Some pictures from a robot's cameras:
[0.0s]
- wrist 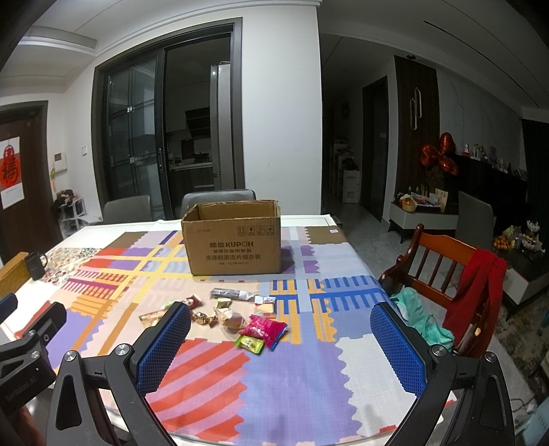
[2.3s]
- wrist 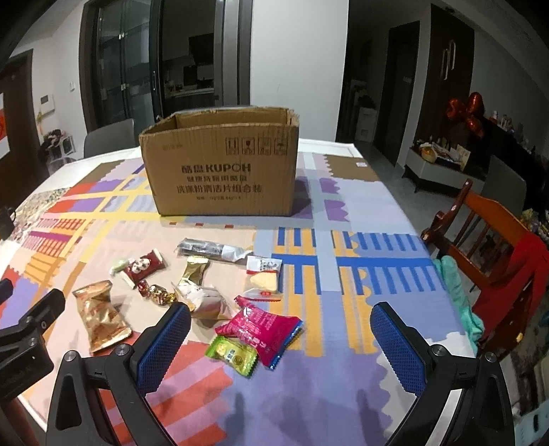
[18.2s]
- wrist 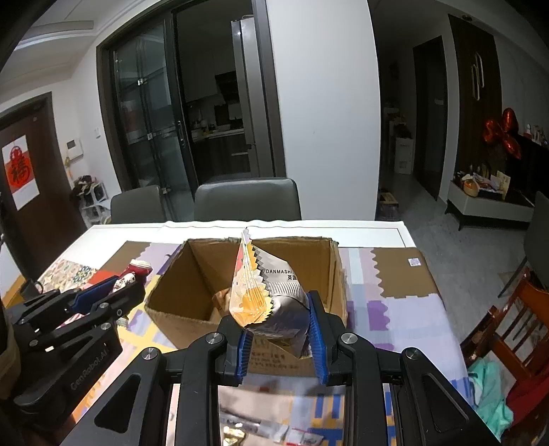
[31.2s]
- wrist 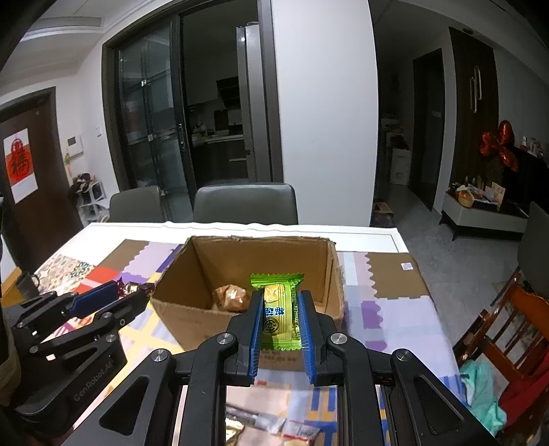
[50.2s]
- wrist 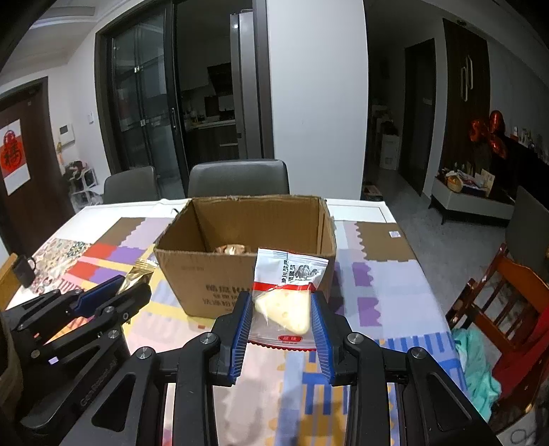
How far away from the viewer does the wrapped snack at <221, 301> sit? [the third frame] 0.332 metres.
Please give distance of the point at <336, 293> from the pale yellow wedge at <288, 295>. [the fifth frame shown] 0.283 metres.
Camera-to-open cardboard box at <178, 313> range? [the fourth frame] 0.223 metres.
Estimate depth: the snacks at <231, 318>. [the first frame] 0.341 metres.
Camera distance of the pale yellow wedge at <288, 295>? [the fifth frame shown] 0.111 metres.
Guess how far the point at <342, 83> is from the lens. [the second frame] 1.154 metres.
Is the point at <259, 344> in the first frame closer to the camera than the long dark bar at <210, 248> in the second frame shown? No.
